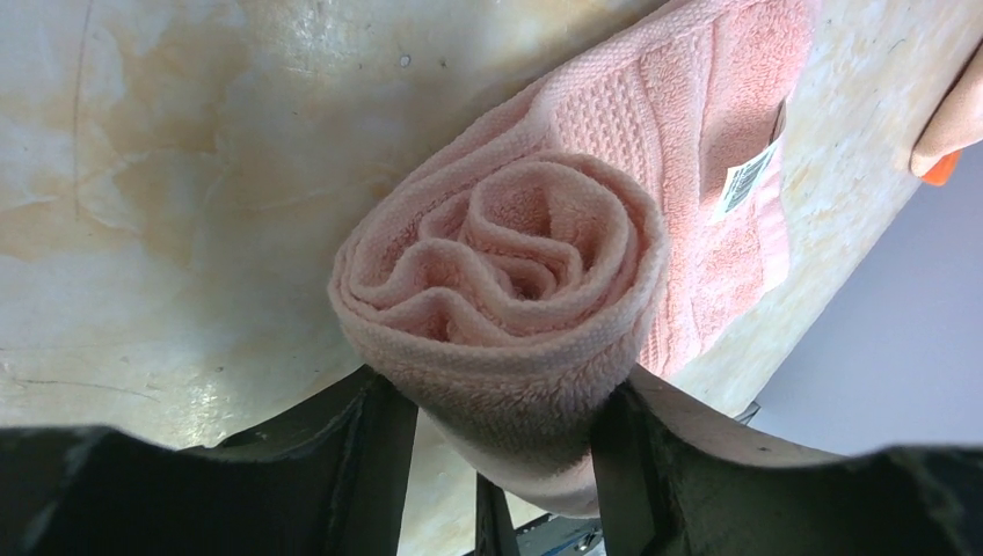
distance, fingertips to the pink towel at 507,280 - 1.9 inches
